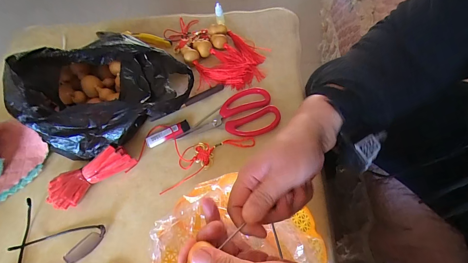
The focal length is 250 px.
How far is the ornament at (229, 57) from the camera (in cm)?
55.8
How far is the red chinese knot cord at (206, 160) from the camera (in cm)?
43.5
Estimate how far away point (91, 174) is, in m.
0.400
